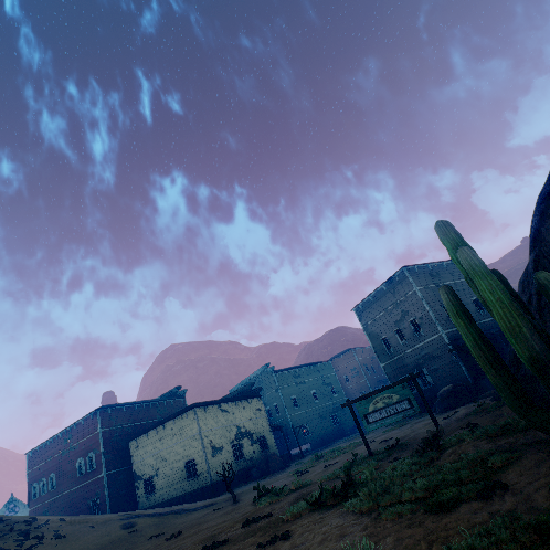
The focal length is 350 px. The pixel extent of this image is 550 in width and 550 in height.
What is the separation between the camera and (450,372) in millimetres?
28378

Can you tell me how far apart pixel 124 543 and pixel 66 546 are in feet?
10.7

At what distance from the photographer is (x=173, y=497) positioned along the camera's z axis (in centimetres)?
3126

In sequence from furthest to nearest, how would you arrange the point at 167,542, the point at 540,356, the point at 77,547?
the point at 77,547
the point at 167,542
the point at 540,356

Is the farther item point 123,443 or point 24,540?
point 123,443

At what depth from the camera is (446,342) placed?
2832 cm

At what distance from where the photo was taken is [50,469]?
39.6 metres

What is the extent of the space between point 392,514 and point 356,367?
6756cm

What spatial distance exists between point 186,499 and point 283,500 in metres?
23.5

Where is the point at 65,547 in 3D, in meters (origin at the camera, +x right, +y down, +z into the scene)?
(-9.73, 12.63, 16.43)

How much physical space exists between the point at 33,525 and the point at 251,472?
58.3ft

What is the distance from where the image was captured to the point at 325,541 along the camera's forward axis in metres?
5.87

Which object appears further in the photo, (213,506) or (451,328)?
(451,328)

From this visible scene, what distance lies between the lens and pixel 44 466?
40361 millimetres

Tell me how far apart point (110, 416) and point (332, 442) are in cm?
2940

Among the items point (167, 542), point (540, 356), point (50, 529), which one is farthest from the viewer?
point (50, 529)

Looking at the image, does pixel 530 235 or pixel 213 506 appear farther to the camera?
pixel 213 506

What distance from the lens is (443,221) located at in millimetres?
7047

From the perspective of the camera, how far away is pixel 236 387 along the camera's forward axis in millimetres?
60046

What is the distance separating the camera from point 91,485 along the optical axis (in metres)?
34.9

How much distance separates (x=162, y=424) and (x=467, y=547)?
34.4m

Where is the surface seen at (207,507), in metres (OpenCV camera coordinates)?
(-3.73, 12.62, 19.46)

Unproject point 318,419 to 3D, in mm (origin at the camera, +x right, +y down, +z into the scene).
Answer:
(6212, 20999, 52423)
